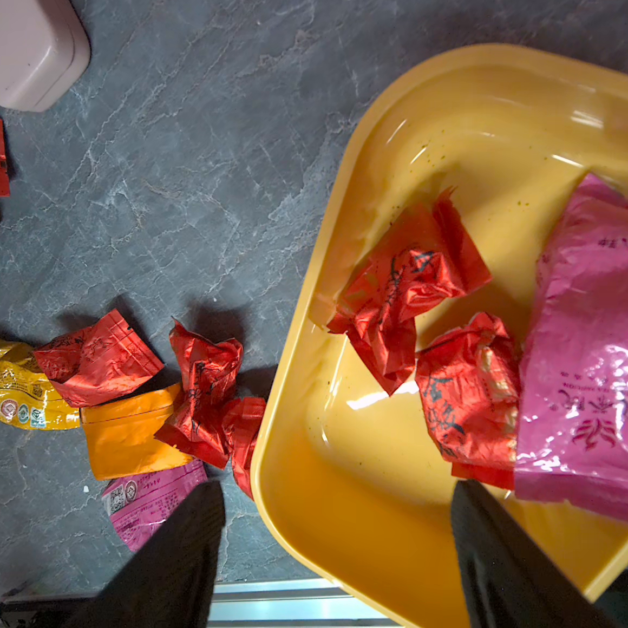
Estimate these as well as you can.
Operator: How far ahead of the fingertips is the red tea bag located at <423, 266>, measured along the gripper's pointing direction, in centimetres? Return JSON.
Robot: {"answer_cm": 8.8}
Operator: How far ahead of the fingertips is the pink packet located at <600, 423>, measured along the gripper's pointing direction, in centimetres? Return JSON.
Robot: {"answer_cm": 4.6}
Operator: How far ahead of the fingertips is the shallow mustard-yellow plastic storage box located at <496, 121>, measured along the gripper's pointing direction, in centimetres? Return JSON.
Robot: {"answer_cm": 12.8}
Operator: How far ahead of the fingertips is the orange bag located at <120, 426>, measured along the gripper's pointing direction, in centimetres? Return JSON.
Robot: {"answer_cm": 14.5}
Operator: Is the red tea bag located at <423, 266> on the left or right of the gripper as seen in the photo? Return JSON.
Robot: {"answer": "right"}
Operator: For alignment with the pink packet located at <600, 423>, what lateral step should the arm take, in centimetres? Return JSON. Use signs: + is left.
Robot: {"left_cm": -10.5}
